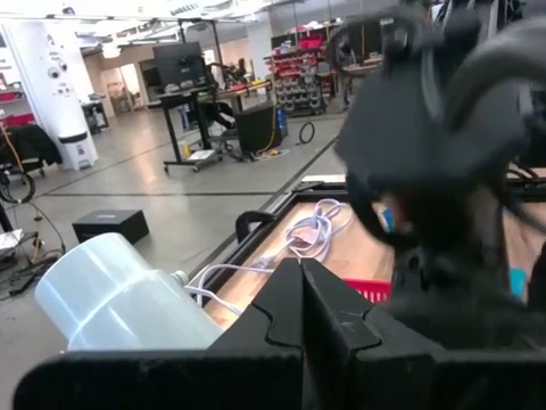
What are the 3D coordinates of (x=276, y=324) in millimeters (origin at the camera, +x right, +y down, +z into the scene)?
(1, 22, 67)

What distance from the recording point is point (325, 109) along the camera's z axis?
555.0 cm

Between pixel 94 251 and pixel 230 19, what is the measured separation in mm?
5406

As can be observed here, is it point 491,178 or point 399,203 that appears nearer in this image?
point 491,178

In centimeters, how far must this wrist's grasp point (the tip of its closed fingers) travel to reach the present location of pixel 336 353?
4.1

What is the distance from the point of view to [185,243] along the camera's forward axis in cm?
266.4

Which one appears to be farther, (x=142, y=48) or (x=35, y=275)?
(x=142, y=48)

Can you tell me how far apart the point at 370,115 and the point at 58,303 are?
27.7cm

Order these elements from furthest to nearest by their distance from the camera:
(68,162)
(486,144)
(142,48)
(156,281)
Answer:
(142,48) > (68,162) > (156,281) > (486,144)

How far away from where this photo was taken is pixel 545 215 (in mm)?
585

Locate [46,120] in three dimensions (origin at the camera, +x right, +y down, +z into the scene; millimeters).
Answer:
(-2902, -1083, 4652)

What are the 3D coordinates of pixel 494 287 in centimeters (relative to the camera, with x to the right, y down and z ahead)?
(10.1, 3.8, 16.8)

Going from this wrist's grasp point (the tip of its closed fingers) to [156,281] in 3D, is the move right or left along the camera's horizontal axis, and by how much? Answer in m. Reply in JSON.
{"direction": "left", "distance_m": 0.108}

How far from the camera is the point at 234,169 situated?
4.200 metres

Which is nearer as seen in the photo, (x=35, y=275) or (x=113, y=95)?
(x=35, y=275)

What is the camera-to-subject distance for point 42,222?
3.477 meters

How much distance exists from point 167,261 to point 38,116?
137.77 inches

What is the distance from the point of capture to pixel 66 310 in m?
0.287

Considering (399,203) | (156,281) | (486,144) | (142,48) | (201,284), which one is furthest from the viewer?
(142,48)

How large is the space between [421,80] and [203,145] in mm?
4763

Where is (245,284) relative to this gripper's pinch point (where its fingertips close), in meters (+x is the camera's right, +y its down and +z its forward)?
(-0.051, 0.098, 0.442)

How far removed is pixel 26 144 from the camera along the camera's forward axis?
14.257ft

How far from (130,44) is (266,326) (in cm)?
612.8

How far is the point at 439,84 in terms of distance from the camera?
0.141 m

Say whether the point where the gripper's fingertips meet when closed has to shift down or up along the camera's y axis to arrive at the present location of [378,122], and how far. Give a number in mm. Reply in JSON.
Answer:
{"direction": "up", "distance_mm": 53}

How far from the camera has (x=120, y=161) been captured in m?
5.278

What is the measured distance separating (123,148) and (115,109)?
24.55 inches
